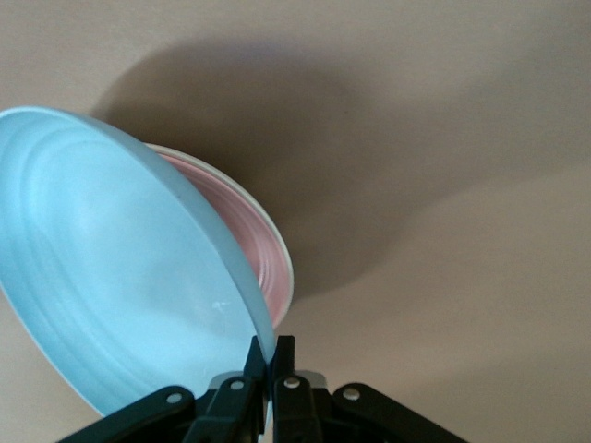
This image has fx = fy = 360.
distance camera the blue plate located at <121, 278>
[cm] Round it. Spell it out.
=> Nineteen centimetres.
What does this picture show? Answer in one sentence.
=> A black gripper is at the rim of a light blue round dish, with a pink dish partly hidden behind it and shadows on a plain beige surface.
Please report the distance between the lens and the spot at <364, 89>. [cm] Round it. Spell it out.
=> Twenty centimetres.
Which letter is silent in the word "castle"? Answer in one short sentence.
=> The letter "t" is silent.
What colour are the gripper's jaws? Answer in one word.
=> Black
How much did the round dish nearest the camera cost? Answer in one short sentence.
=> I can't tell its price from the photo.
